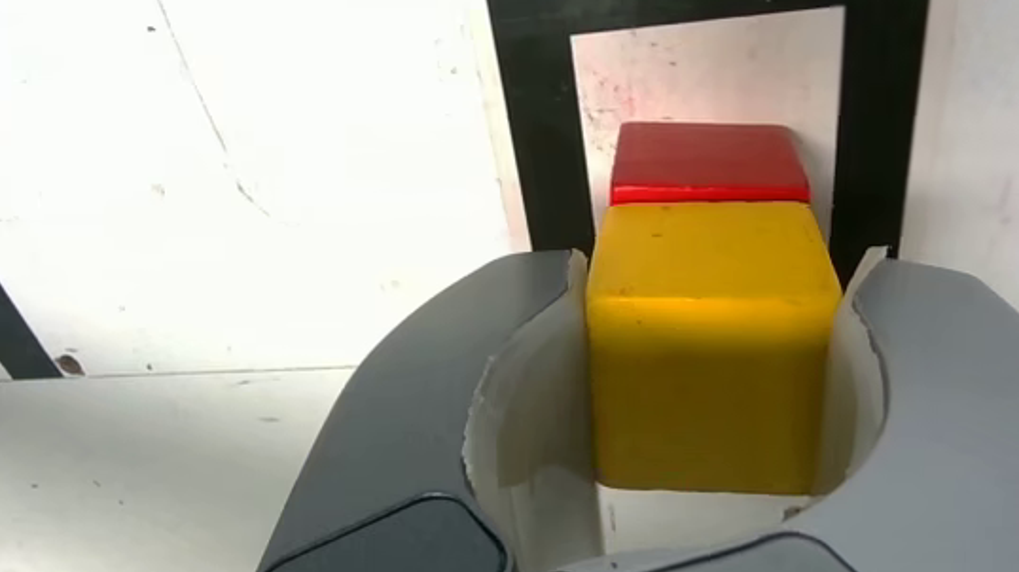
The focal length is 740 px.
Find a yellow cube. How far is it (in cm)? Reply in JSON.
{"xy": [711, 294], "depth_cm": 11.4}
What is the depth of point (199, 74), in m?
0.184
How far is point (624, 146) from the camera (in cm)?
16.4
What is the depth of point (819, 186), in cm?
18.5
